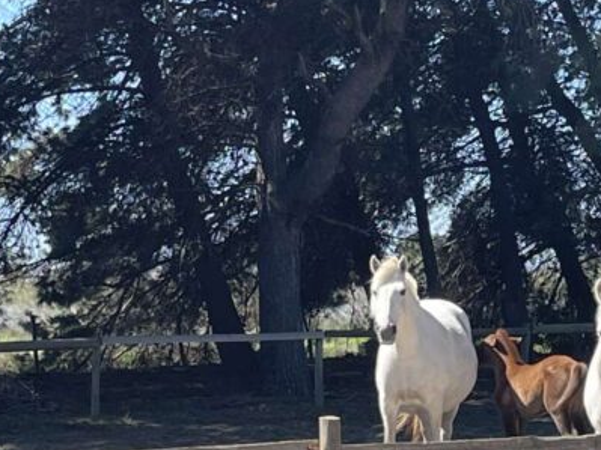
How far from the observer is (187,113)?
60.0ft

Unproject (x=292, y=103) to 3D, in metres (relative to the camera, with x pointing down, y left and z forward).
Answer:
(-1.86, 0.11, 20.31)

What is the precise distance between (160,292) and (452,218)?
5.74 metres

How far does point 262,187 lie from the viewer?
19408mm

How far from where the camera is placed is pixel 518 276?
22.7 metres

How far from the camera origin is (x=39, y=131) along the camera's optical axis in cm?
2030

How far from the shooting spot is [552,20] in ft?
63.9

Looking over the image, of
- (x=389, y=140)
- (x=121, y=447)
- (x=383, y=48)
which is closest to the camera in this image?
(x=121, y=447)

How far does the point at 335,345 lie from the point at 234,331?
8.82 meters

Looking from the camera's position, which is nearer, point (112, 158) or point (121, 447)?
point (121, 447)

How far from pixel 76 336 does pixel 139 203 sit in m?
3.24

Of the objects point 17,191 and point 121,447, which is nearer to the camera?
point 121,447

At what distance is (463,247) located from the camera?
24.4 m

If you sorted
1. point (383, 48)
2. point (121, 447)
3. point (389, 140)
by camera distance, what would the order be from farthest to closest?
1. point (389, 140)
2. point (383, 48)
3. point (121, 447)

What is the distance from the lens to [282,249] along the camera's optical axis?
62.9 feet

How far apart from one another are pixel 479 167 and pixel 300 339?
6.54 m

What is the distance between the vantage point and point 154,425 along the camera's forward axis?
1665 cm

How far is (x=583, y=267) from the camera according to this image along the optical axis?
80.5 ft

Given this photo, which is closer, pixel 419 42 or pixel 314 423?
pixel 314 423

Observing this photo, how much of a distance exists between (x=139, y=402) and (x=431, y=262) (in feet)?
19.6

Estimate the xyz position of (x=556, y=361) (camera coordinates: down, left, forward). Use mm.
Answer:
(1132, -2111, 10809)

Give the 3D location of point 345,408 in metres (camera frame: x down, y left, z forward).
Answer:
(2.51, -0.62, 18.03)

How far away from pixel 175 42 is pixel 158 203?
305 centimetres
